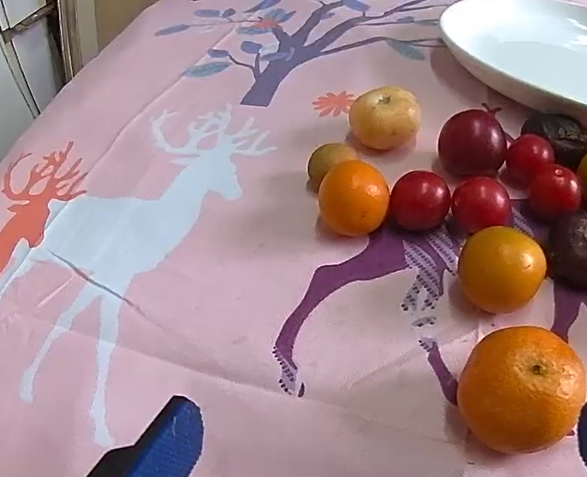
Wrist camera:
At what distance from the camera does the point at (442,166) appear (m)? It's roughly 0.255 meters from the lens.
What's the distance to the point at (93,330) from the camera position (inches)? 8.2 inches from the camera.
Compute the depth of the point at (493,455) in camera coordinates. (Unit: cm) Close to 14.1 centimeters.
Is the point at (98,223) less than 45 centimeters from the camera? Yes.
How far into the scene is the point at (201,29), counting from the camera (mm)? Roughly 465 millimeters from the viewpoint.
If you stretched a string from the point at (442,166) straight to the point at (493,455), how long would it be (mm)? Somewhere around 168 millimeters.
